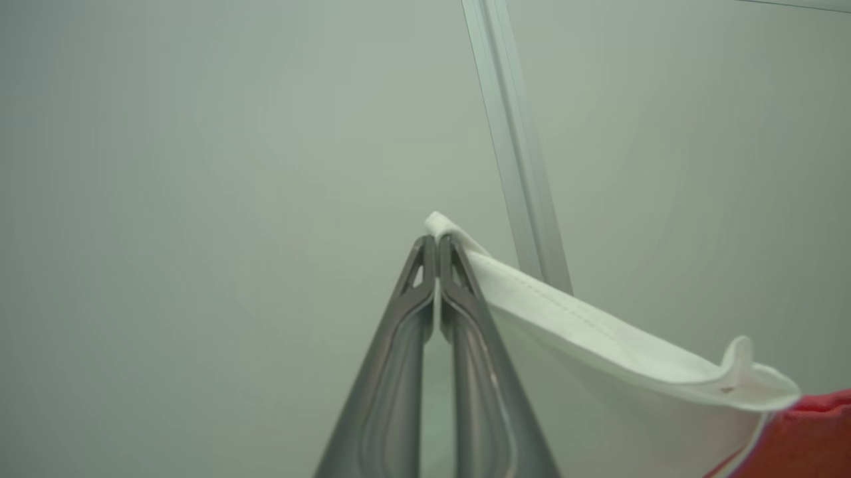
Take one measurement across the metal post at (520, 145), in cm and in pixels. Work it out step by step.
True size: about 6.5 cm
Edges: (494, 151), (539, 141)
Size in pixels = sqrt((539 - 494)^2 + (151 - 141)^2) = 46 px
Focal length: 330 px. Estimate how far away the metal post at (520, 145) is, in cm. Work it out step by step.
Distance = focal length * true size / size in pixels = 330 * 6.5 / 46 = 46.6 cm
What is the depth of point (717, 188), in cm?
47.4
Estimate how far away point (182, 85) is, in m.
0.368
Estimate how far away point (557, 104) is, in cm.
46.3
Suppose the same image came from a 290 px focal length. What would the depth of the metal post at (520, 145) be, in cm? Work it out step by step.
Distance = focal length * true size / size in pixels = 290 * 6.5 / 46 = 41.0 cm
